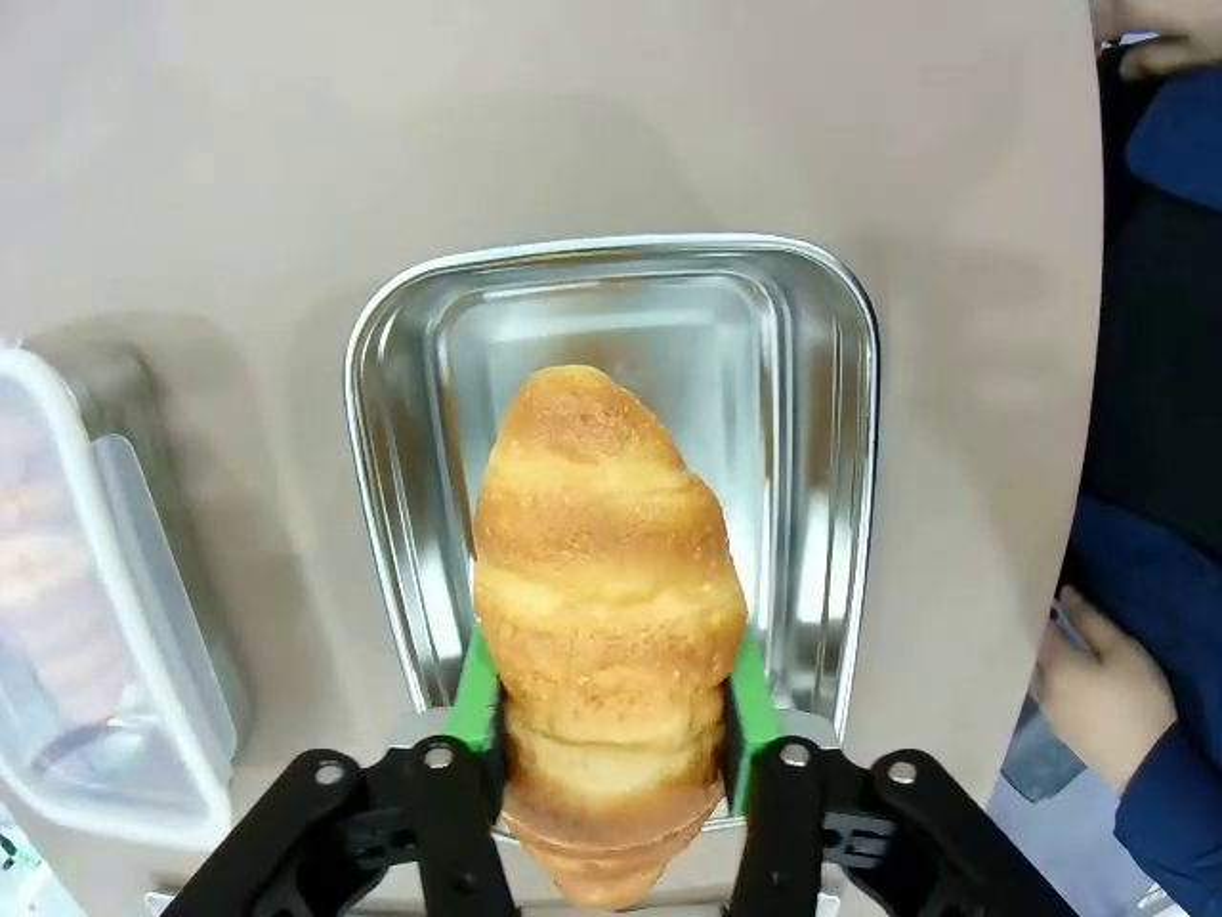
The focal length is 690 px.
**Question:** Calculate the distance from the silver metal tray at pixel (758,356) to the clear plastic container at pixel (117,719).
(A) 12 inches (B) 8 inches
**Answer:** (A) 12 inches

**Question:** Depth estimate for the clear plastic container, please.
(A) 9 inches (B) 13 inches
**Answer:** (A) 9 inches

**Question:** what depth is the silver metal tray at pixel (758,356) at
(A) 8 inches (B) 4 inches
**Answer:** (A) 8 inches

